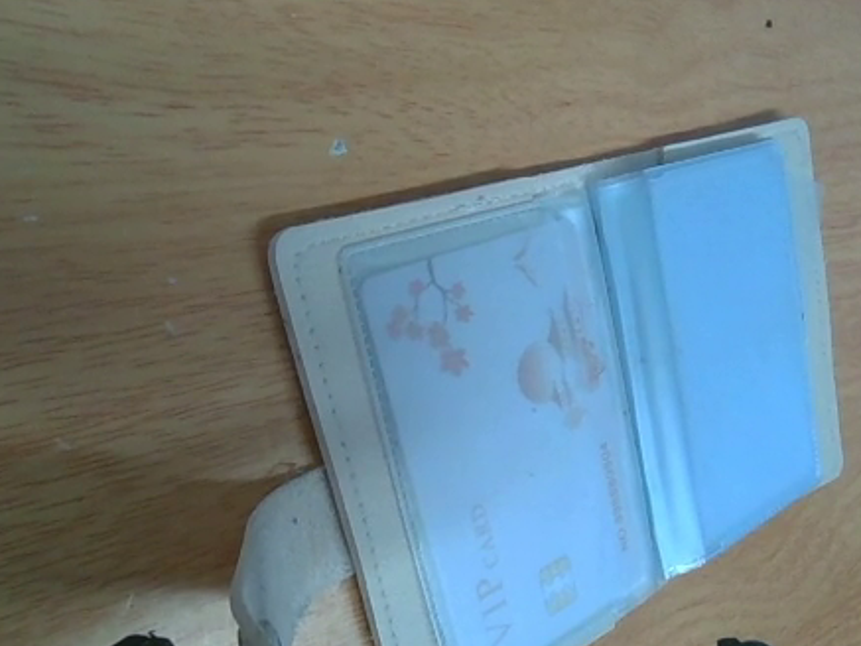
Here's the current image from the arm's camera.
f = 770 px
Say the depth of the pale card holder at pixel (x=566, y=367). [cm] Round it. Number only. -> 16
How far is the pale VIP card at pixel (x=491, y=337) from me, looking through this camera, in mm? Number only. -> 152
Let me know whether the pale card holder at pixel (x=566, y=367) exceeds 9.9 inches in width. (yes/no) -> No
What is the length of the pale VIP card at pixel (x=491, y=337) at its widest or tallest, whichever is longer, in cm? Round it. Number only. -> 9
